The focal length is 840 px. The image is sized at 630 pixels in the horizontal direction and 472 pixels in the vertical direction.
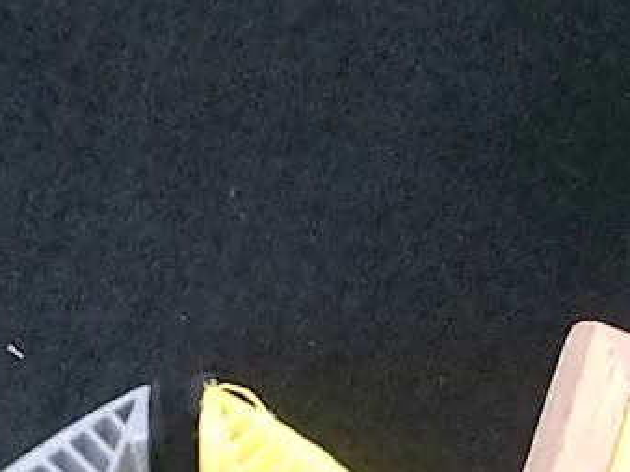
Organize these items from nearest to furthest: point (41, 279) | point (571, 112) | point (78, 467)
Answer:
point (78, 467) → point (41, 279) → point (571, 112)

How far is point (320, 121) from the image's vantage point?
154mm

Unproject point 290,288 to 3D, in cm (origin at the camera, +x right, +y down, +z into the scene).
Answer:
(-0.4, 0.9, 14.9)

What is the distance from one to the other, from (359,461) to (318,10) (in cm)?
8.1

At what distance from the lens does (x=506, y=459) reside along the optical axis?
153 mm

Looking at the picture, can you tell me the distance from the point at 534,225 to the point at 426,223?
2.0cm

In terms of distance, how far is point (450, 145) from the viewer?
0.159m

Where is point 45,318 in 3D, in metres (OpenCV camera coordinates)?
(-0.046, 0.014, 0.139)

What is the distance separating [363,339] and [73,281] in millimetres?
52

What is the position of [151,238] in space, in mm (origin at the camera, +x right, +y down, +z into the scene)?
(-28, 0, 145)

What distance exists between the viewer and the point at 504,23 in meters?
0.165

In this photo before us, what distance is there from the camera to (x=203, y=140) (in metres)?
0.149

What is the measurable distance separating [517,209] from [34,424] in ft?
0.307

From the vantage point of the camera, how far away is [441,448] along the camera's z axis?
0.493 feet

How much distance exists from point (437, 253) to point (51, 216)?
0.069 metres

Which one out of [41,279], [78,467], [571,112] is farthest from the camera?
[571,112]

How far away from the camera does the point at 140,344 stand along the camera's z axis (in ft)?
0.464

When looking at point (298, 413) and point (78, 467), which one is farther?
point (298, 413)

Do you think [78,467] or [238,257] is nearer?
[78,467]

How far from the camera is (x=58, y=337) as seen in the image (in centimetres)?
13.9

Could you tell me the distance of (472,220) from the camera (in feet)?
0.518

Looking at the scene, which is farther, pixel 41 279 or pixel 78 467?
pixel 41 279
